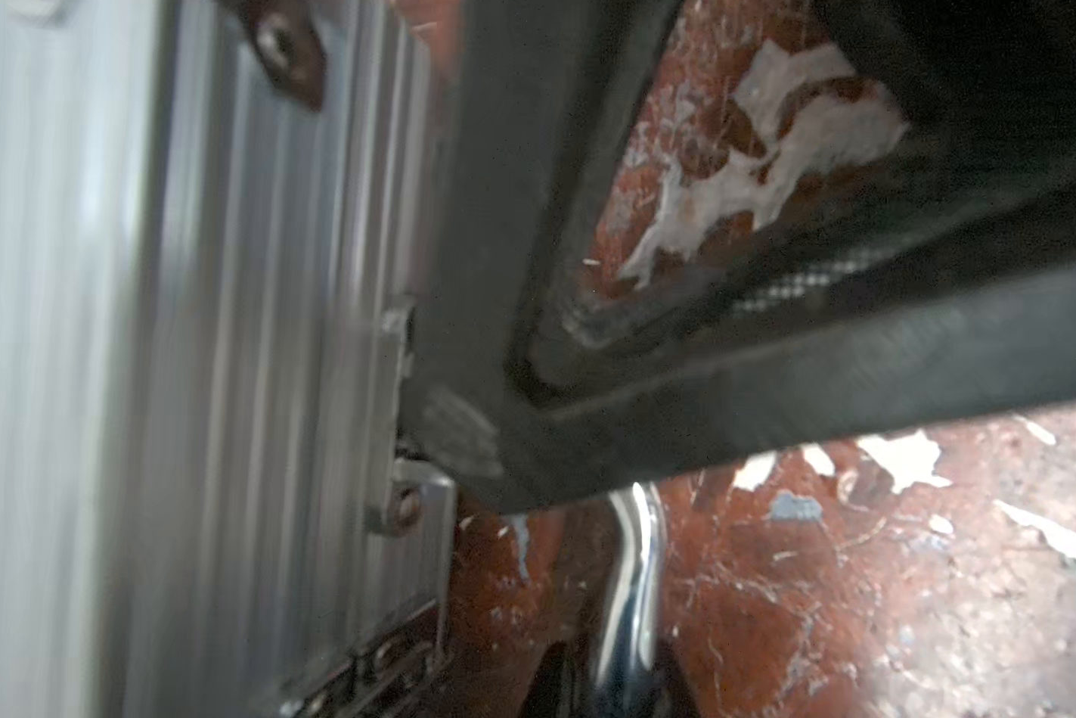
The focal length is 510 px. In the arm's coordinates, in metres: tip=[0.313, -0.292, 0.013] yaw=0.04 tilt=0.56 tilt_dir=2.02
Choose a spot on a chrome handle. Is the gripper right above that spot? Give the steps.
Chrome handle: pixel (627, 599)
Spot straight below the gripper: (609, 670)
Error right in the image ≈ 0.006 m
Error up in the image ≈ 0.017 m
Image right, in the arm's axes = (cos(yaw), sin(yaw)) = (cos(0.04), sin(0.04)) = (0.999, 0.040)
Image up, in the arm's axes = (-sin(yaw), cos(yaw)) = (-0.040, 0.999)
Move = error right × image right + error up × image up = 0.006 × (0.999, 0.040) + 0.017 × (-0.040, 0.999) = (0.005, 0.017) m
Target = tip + move = (0.313, -0.292) + (0.005, 0.017) = (0.318, -0.275) m
Distance to move = √(0.005² + 0.017²) = 0.018 m
Lined up (within 0.02 m)? 0.018 < 0.02, so yes
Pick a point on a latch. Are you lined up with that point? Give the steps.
Latch: pixel (357, 686)
Spot straight below the gripper: (609, 670)
Error right in the image ≈ -0.032 m
Error up in the image ≈ 0.007 m (measured parallel to the ground, though from here the point appears below the landing spot)
Image right, in the arm's axes = (cos(yaw), sin(yaw)) = (cos(0.04), sin(0.04)) = (0.999, 0.040)
Image up, in the arm's axes = (-sin(yaw), cos(yaw)) = (-0.040, 0.999)
Move = error right × image right + error up × image up = -0.032 × (0.999, 0.040) + 0.007 × (-0.040, 0.999) = (-0.032, 0.006) m
Target = tip + move = (0.313, -0.292) + (-0.032, 0.006) = (0.281, -0.286) m
Distance to move = √((-0.032)² + 0.006²) = 0.033 m
Lined up (within 0.02 m)? 0.033 ≥ 0.02, so no
